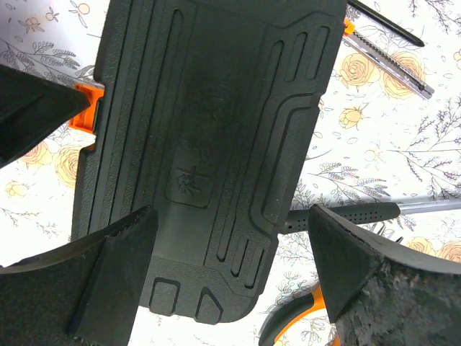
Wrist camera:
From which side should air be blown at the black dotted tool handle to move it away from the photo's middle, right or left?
left

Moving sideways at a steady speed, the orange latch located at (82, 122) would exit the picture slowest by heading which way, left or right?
right

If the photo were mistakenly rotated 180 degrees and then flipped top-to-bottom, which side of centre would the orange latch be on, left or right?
right

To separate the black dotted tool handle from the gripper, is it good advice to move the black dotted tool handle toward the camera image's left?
no

